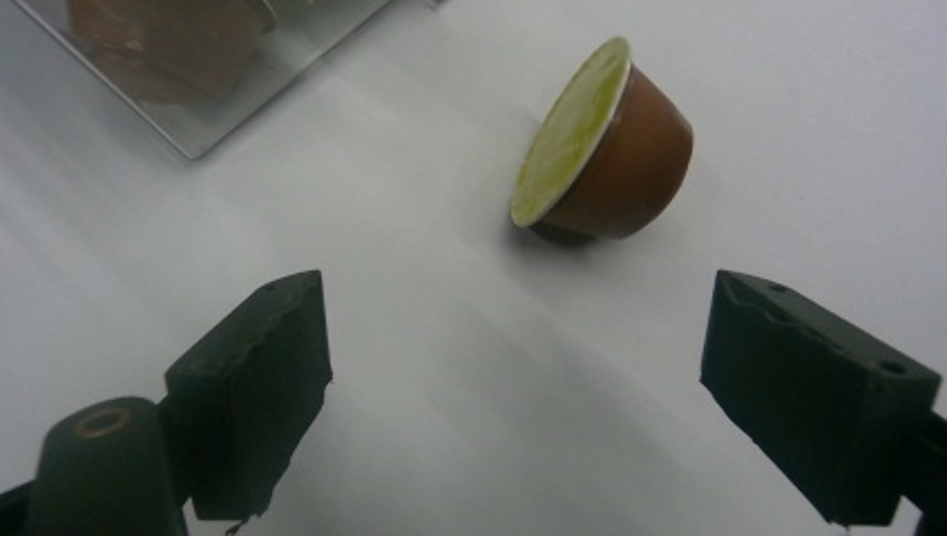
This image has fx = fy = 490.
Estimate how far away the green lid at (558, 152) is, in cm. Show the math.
Real size ≈ 5.4 cm
Endpoints: (516, 224), (626, 40)
Size in the image = √((626 - 516)² + (224 - 40)²) = 214 px
Depth = focal length × real size / size in the image = 490 × 5.4 / 214 = 12.4 cm
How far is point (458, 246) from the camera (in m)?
0.147
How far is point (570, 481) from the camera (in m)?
0.126
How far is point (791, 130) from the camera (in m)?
0.170
